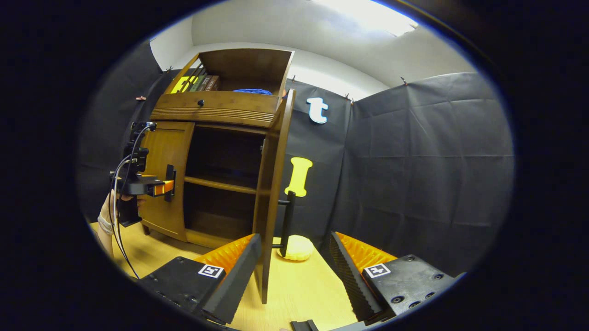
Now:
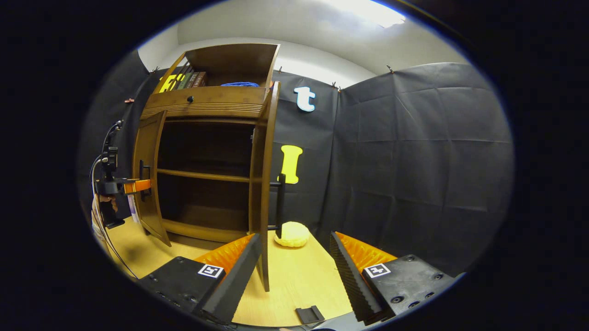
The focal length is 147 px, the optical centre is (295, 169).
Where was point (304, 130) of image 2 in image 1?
[315, 142]
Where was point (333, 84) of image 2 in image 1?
[346, 96]
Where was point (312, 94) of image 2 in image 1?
[325, 105]
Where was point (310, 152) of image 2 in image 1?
[320, 166]
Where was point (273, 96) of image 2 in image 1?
[287, 105]
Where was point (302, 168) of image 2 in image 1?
[311, 182]
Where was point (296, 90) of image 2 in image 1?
[309, 100]
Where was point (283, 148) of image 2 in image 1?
[293, 160]
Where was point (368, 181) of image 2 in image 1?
[377, 197]
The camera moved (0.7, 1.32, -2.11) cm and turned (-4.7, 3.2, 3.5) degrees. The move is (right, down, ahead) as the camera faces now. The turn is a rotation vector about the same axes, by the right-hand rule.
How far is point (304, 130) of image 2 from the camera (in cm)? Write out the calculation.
Match in image 1: (315, 142)
Lens distortion: too large to triangulate
Depth ≈ 108.9 cm
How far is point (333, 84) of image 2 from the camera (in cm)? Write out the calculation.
Match in image 1: (346, 96)
Lens distortion: too large to triangulate
Depth ≈ 117.1 cm
